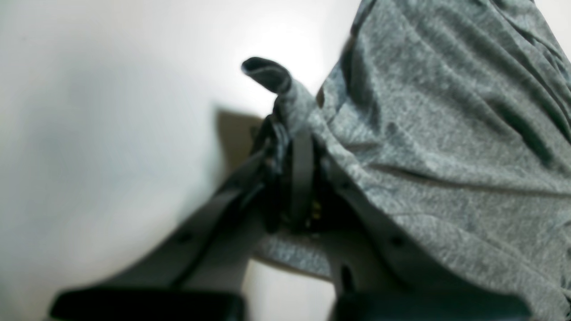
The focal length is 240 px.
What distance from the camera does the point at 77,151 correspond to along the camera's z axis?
13.3cm

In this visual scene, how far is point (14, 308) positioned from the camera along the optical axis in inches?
4.89

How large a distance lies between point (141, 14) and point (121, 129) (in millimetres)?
69

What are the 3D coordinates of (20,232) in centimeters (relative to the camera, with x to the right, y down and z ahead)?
(-14.3, 3.7, 12.5)

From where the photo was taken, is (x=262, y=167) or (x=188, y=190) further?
(x=188, y=190)

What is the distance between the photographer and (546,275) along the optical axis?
0.804ft

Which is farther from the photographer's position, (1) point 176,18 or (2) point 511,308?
(1) point 176,18

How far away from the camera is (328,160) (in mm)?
98

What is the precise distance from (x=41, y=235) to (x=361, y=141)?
0.661 feet

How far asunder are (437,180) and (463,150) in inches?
1.73

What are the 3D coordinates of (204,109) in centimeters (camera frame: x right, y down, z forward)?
(-5.4, -3.4, 15.3)

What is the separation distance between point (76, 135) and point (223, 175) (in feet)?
0.270

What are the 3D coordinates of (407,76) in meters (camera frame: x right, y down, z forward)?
(0.097, -0.073, 0.201)

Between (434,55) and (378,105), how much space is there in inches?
3.11

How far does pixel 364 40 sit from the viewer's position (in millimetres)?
184

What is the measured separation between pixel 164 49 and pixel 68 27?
0.161 feet

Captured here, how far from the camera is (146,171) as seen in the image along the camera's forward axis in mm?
143

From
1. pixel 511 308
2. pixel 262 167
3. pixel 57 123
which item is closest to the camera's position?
pixel 511 308

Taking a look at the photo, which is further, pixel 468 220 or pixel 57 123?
pixel 468 220

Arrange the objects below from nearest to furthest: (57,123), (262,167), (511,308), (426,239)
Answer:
(511,308)
(262,167)
(57,123)
(426,239)

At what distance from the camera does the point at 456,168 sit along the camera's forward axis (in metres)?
0.204

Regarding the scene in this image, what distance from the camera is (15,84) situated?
0.125 metres

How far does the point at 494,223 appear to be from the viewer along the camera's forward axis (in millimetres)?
225
